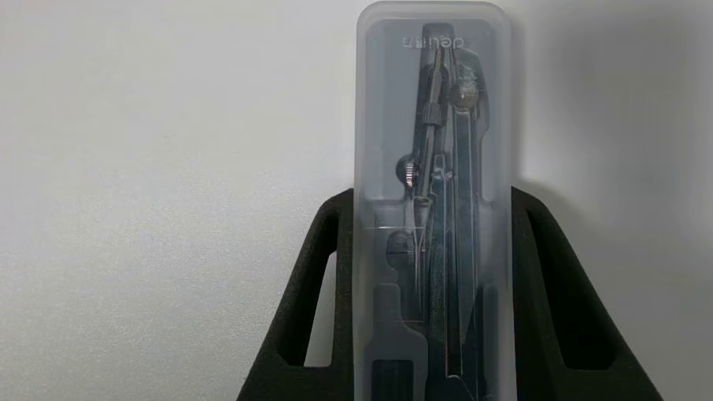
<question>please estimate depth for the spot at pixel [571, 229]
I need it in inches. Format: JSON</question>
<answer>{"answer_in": 5.8}</answer>
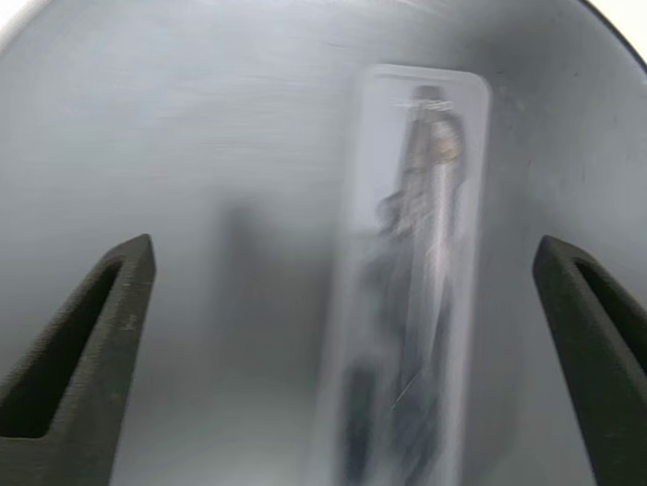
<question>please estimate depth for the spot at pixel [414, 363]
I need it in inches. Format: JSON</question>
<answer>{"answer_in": 7.0}</answer>
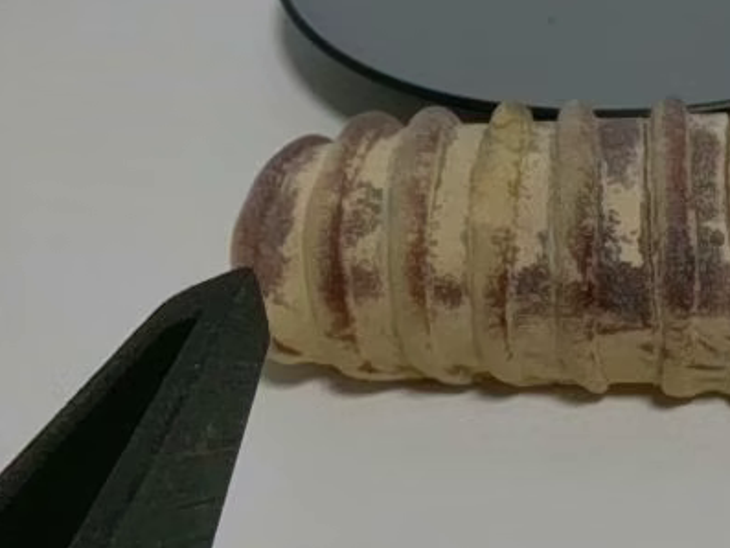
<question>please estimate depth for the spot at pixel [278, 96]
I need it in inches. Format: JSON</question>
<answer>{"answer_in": 14.7}</answer>
